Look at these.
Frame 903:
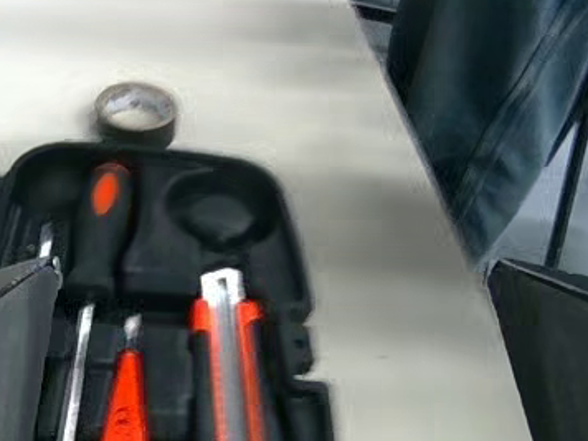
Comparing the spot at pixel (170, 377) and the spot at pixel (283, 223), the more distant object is the spot at pixel (283, 223).
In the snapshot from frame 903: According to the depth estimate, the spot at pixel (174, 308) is 284 mm from the camera.
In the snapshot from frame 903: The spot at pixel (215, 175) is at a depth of 346 mm.
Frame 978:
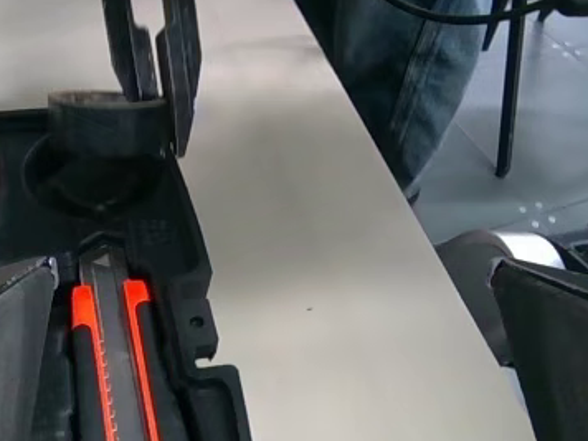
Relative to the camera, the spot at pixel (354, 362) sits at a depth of 250 mm.
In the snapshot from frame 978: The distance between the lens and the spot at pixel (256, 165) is 315 mm.
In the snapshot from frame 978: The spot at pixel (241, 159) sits 317 mm from the camera.
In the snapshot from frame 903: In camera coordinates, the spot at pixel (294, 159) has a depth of 402 mm.
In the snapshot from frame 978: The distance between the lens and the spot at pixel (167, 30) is 242 mm.
